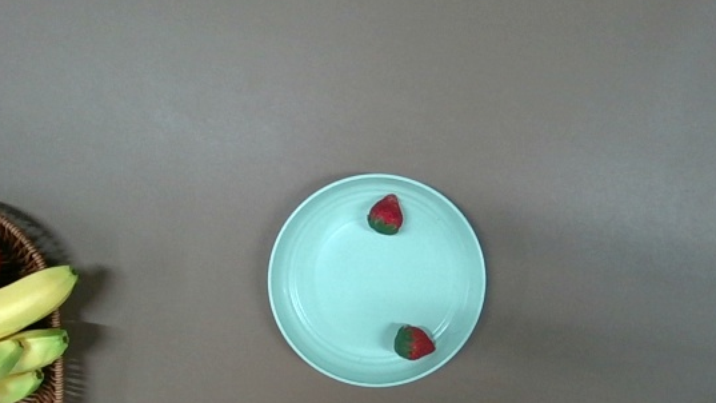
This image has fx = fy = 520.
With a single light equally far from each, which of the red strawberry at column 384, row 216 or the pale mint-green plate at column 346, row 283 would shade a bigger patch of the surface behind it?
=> The pale mint-green plate
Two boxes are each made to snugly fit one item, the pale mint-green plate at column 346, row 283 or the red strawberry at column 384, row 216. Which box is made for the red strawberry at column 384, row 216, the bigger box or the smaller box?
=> The smaller box
